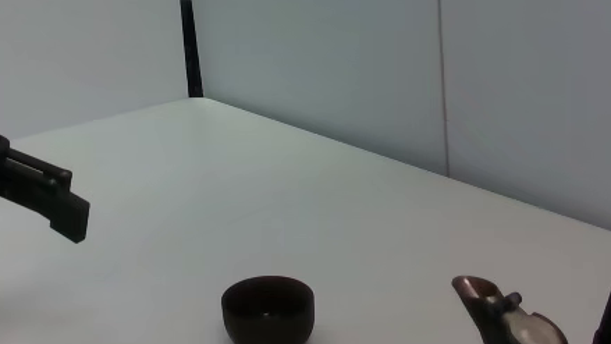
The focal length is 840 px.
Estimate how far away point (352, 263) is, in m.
0.558
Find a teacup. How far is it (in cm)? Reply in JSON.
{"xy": [267, 314], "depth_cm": 47.3}
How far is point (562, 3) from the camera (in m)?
0.574
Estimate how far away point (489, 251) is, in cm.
55.7
